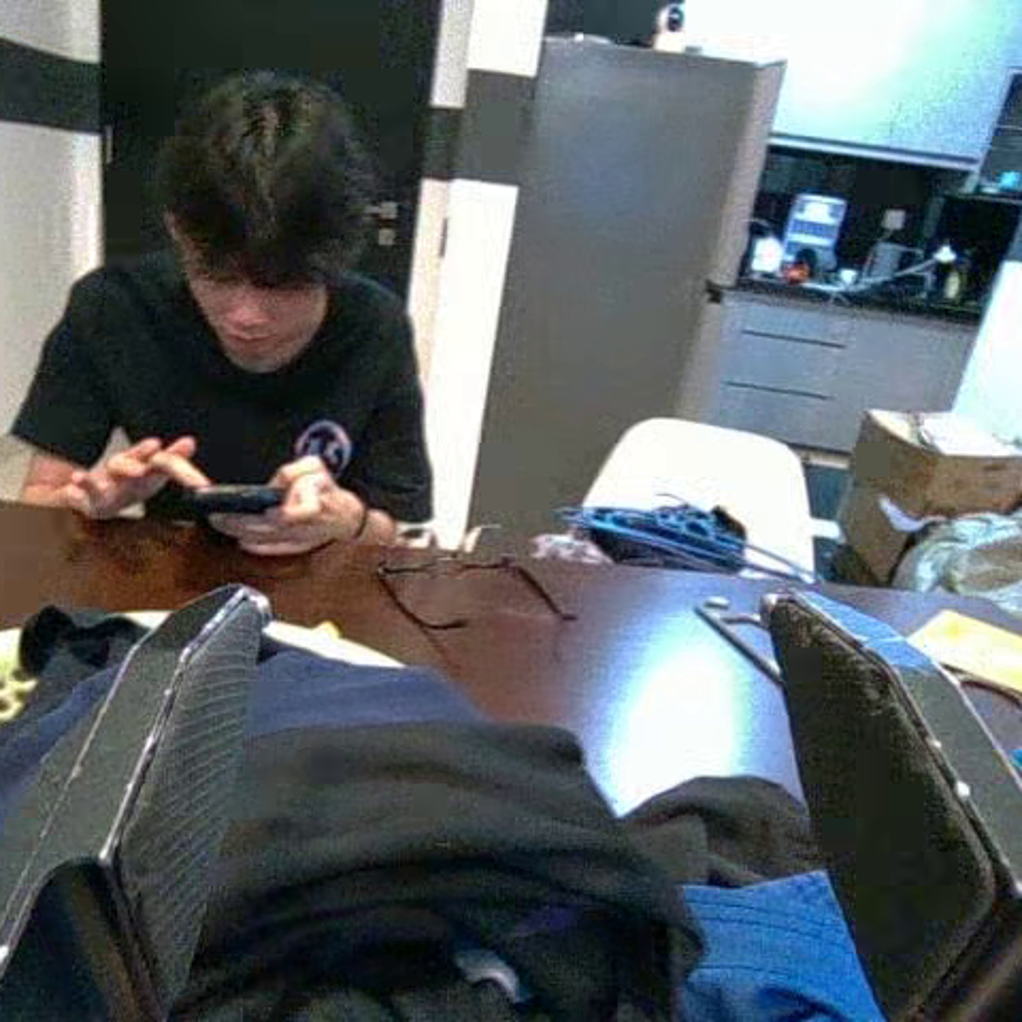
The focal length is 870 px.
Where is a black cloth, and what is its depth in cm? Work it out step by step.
Location: (133, 360)
Edges: (47, 340), (423, 405)
Apparent size = sqrt((423 - 47)**2 + (405 - 340)**2) = 382 px
True size ~ 39.6 cm
Distance = focal length * true size / apparent size = 870 * 39.6 / 382 = 90.2 cm
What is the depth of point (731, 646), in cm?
68.3
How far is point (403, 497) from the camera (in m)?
0.974
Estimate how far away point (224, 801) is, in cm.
9.5
